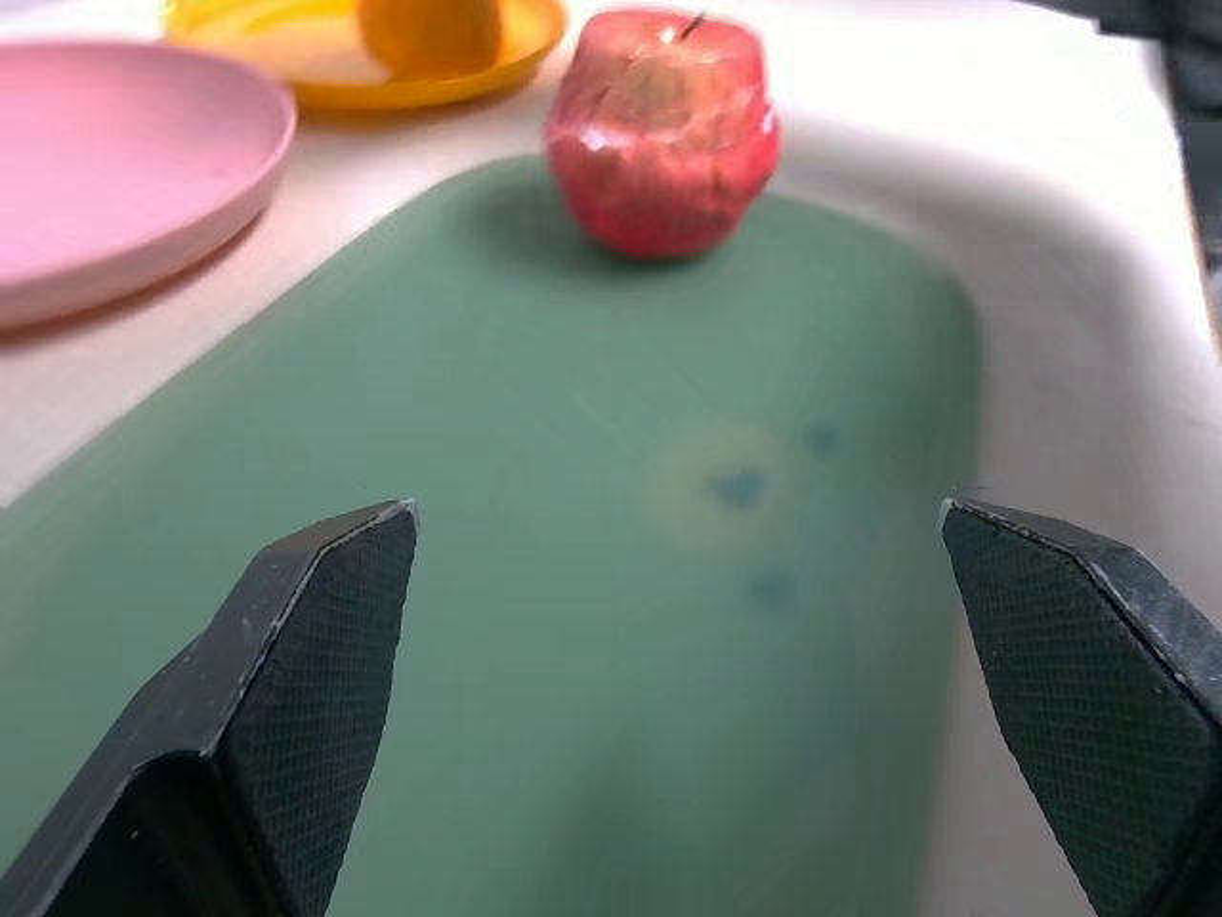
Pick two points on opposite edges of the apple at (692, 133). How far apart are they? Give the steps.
Actual span ≈ 7.6 cm
Endpoints: (547, 133), (779, 133)
Span in pixels = 779 − 547 = 232 px
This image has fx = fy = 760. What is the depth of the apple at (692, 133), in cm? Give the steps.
Depth = focal length × actual span ÷ span in pixels = 760 × 7.6 ÷ 232 = 24.9 cm
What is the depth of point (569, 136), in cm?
23.8
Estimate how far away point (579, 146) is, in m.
0.237
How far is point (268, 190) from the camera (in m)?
0.271
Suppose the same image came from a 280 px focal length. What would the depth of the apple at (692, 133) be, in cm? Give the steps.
Depth = focal length × actual span ÷ span in pixels = 280 × 7.6 ÷ 232 = 9.2 cm
